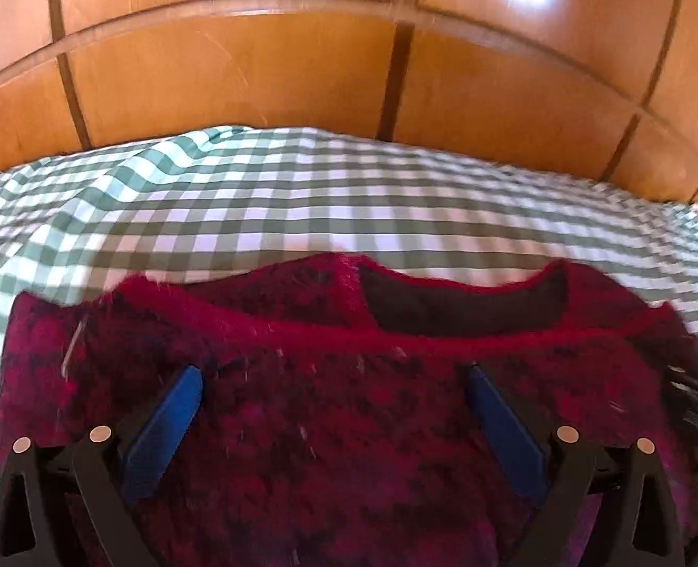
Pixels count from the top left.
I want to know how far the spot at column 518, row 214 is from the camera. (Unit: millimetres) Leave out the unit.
259

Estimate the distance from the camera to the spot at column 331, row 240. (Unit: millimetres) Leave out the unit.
211

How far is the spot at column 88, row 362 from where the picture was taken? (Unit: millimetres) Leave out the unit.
91

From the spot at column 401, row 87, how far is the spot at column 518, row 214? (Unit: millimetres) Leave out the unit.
188

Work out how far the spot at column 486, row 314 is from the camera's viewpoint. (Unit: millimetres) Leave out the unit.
175

